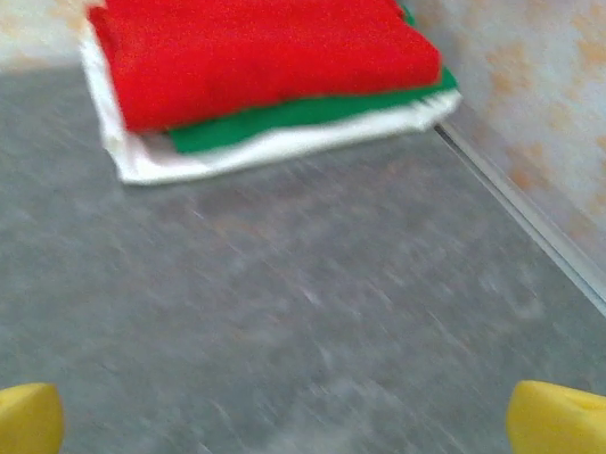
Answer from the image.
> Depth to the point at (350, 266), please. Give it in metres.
Around 0.288 m
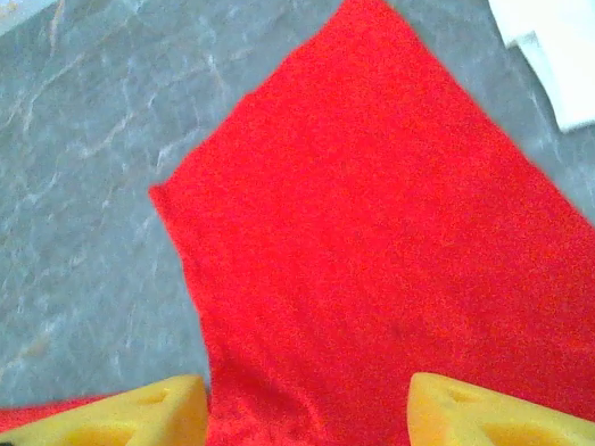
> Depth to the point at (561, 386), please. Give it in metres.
Around 0.168 m
